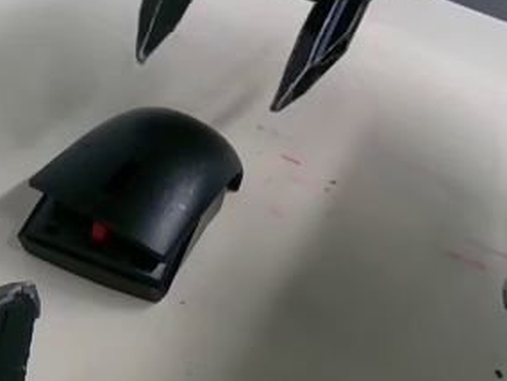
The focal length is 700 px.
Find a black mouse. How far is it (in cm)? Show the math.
Location: (138, 188)
Edges: (65, 152), (196, 242)
Span in pixels = sqrt((196 - 65)^2 + (242 - 152)^2) = 159 px
True span: about 6.1 cm
Distance = focal length * true span / span in pixels = 700 * 6.1 / 159 = 26.9 cm
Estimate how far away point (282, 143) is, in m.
0.378
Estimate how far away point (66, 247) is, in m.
0.249
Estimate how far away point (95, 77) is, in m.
0.393
